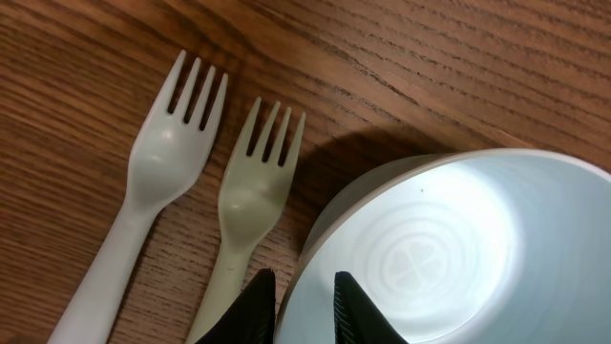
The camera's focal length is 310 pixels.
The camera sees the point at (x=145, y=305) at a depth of 5.3 inches.
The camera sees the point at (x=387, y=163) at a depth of 4.9 inches.
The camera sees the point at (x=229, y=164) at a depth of 4.6 inches.
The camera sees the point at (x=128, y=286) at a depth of 5.2 inches.
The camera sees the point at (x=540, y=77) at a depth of 4.7 inches.
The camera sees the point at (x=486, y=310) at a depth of 5.3 inches.
